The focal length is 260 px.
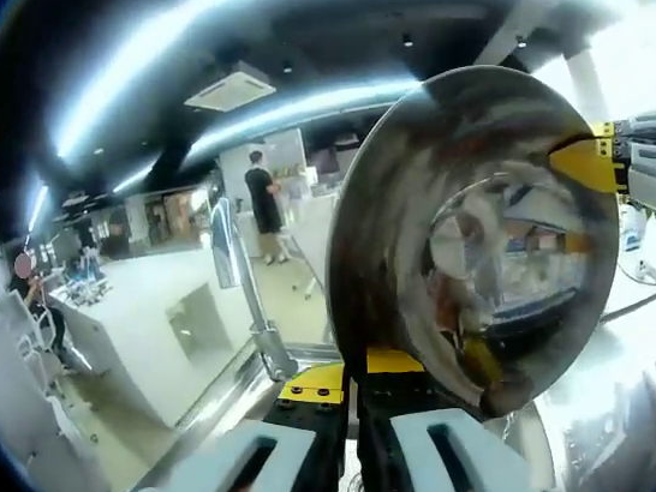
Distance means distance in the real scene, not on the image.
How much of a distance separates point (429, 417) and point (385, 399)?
0.02 m

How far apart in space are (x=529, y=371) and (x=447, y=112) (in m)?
0.15

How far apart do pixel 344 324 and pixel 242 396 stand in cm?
35.4

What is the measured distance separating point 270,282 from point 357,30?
3153 mm

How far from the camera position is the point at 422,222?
0.12m

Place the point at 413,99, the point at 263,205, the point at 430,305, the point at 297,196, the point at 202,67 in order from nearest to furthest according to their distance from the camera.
the point at 413,99
the point at 430,305
the point at 202,67
the point at 263,205
the point at 297,196

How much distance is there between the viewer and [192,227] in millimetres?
4346

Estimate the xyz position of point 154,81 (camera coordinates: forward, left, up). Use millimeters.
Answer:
(1927, 2018, 1872)

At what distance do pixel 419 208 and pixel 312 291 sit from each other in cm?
255.4

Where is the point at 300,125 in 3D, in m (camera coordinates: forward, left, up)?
(4.342, 0.519, 2.239)

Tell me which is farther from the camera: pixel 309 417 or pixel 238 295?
pixel 238 295

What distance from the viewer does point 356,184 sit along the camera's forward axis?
0.312ft

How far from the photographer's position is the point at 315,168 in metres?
4.16

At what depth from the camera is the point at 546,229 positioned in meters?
0.12

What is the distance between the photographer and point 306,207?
7.380ft

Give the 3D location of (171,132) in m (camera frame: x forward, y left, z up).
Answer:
(3.352, 2.643, 1.879)

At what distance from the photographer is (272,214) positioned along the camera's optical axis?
340.1cm

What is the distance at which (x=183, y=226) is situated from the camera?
4.32m

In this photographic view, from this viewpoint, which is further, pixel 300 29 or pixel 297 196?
pixel 297 196

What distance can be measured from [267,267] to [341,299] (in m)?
3.60

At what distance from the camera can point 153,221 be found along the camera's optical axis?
4.15 m

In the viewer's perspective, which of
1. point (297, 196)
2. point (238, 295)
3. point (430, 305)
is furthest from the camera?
point (297, 196)

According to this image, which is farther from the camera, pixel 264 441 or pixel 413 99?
pixel 413 99
